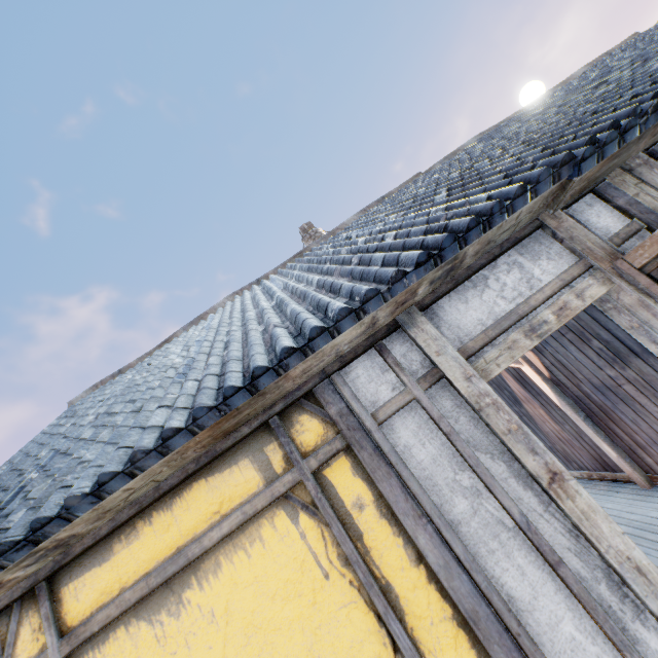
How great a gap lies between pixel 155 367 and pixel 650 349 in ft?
15.3

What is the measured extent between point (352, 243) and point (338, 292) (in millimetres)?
1797

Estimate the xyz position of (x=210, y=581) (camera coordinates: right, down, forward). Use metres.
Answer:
(-0.72, 1.54, 2.01)

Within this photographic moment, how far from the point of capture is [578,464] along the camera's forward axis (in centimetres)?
561

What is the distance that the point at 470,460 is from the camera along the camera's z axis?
6.62 feet

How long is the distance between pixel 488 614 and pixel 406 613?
16.9 inches

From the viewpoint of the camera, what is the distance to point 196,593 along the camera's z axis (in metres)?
1.99

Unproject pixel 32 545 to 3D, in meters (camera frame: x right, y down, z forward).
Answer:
(-1.52, 1.11, 1.68)

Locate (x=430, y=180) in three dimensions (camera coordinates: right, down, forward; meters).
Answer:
(1.48, -2.16, 4.79)

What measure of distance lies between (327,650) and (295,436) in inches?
45.0

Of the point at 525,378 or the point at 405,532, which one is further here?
the point at 525,378

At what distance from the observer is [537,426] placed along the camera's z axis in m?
6.06

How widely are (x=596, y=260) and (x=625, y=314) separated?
0.45 metres

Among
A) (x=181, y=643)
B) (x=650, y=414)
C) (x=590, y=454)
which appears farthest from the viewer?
(x=590, y=454)

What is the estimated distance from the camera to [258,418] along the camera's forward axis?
7.50ft

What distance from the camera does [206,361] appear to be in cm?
288

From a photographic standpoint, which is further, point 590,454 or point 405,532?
point 590,454

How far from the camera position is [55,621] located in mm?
2021

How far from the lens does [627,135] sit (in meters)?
2.07

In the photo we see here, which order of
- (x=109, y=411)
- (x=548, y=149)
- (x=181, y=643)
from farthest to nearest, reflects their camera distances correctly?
(x=109, y=411)
(x=548, y=149)
(x=181, y=643)

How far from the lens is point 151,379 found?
3.54m

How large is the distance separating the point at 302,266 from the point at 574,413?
435cm

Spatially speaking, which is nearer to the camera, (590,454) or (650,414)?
(650,414)
